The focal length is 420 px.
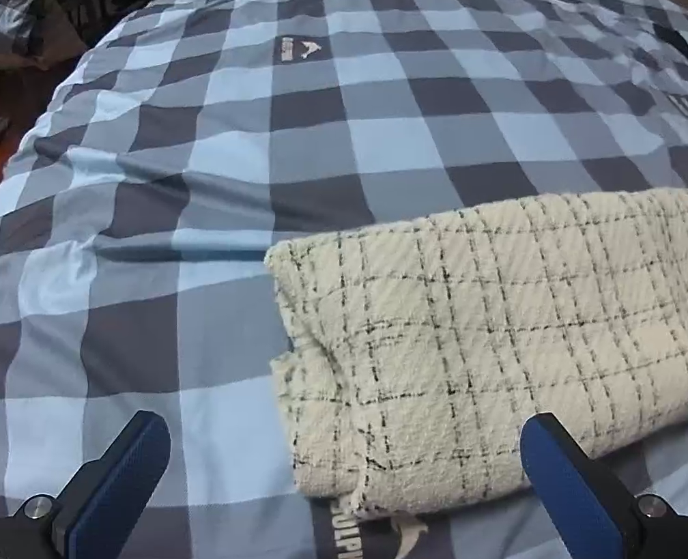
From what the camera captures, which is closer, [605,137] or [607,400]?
[607,400]

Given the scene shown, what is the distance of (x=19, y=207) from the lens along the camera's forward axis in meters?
0.357

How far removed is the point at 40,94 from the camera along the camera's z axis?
1.258 meters

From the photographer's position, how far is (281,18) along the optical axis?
573 millimetres

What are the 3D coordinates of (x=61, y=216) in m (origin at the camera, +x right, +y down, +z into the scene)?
(-0.278, -0.063, 0.343)

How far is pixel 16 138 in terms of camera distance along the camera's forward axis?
1254 mm

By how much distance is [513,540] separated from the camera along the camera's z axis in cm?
20.3

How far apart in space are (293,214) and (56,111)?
1.405ft

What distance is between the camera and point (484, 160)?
37.9cm

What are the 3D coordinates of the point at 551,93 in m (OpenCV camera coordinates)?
(0.263, -0.239, 0.453)

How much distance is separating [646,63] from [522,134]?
44.5 cm

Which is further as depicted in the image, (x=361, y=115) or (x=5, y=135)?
(x=5, y=135)

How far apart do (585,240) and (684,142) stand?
38.2 cm

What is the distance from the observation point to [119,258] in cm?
31.5

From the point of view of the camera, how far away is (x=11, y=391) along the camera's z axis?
0.810ft

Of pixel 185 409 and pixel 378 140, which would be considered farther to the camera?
pixel 378 140

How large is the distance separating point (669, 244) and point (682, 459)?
16.5cm
